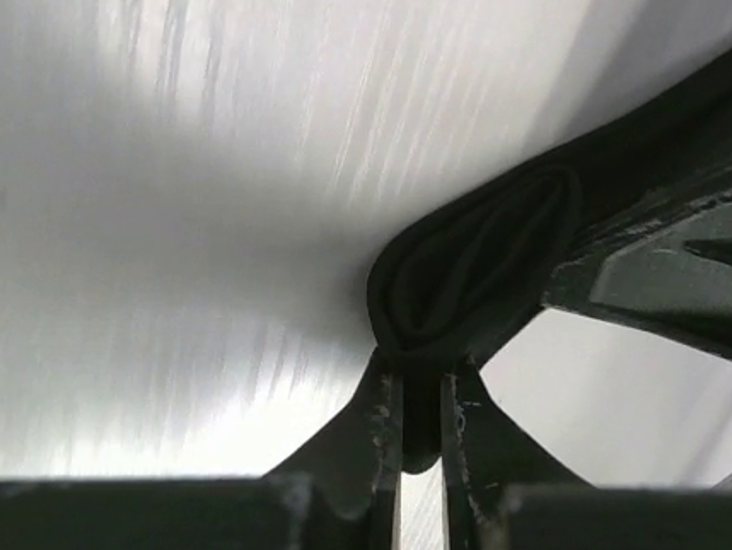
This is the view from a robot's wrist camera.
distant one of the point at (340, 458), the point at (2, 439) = the point at (2, 439)
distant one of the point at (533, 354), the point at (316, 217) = the point at (533, 354)
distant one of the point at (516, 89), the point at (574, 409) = the point at (574, 409)
